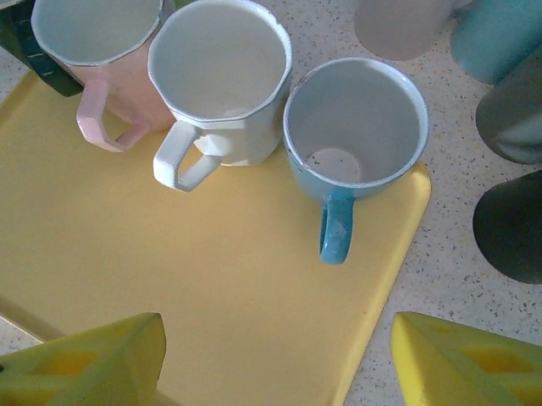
Question: Pushing the blue mug at (356, 120) rightward: does that bring it nearer the image centre?
Answer: no

Question: If the pale pink cup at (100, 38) should be pushed away from the white mug at (221, 78), do the fingers go on its left or right side in the camera image?
Answer: right

Question: If the arm on the image's left takes whichever of the two is further left, which does it take, the pale pink cup or the dark mug at (18, 40)?
Answer: the dark mug

Question: Would the dark mug at (18, 40) be left of centre in a horizontally flipped copy of this image?
Answer: no

Question: A pointer held at the white mug at (221, 78) should indicate the blue mug at (356, 120). Which way in the image does it aim horizontally, right or left?
Answer: right

